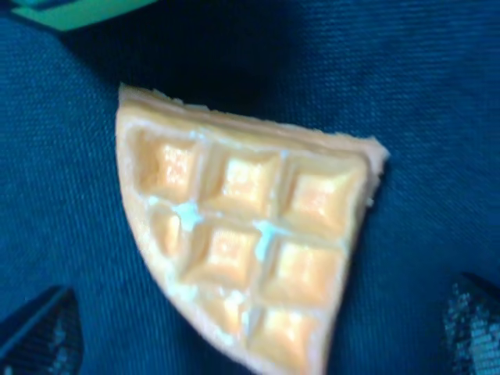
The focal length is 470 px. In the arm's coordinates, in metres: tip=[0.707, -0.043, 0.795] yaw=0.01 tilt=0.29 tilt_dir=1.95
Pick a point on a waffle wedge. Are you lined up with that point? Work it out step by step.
Waffle wedge: at (246, 258)
Where the gripper would land: (265, 278)
Error right in the picture ~ -0.006 m
Error up in the picture ~ 0.005 m
Picture right, in the arm's axes = (cos(yaw), sin(yaw)) = (cos(0.01), sin(0.01)) = (1.000, 0.010)
Picture up, in the arm's axes = (-sin(yaw), cos(yaw)) = (-0.010, 1.000)
Move = error right * picture right + error up * picture up = -0.006 * (1.000, 0.010) + 0.005 * (-0.010, 1.000) = (-0.006, 0.005) m
Goal = tip + move = (0.707, -0.043) + (-0.006, 0.005) = (0.701, -0.038) m
Length of the move = sqrt((-0.006)**2 + 0.005**2) = 0.008 m
Lined up (within 0.02 m)? 0.008 < 0.02, so yes
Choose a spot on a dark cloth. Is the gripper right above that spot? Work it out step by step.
Dark cloth: at (437, 102)
Where the gripper would land: (265, 278)
Error right in the picture ~ 0.057 m
Error up in the picture ~ 0.053 m
Picture right, in the arm's axes = (cos(yaw), sin(yaw)) = (cos(0.01), sin(0.01)) = (1.000, 0.010)
Picture up, in the arm's axes = (-sin(yaw), cos(yaw)) = (-0.010, 1.000)
Move = error right * picture right + error up * picture up = 0.057 * (1.000, 0.010) + 0.053 * (-0.010, 1.000) = (0.056, 0.054) m
Goal = tip + move = (0.707, -0.043) + (0.056, 0.054) = (0.763, 0.011) m
Length of the move = sqrt(0.056**2 + 0.054**2) = 0.078 m
Lined up (within 0.02 m)? 0.078 >= 0.02, so no
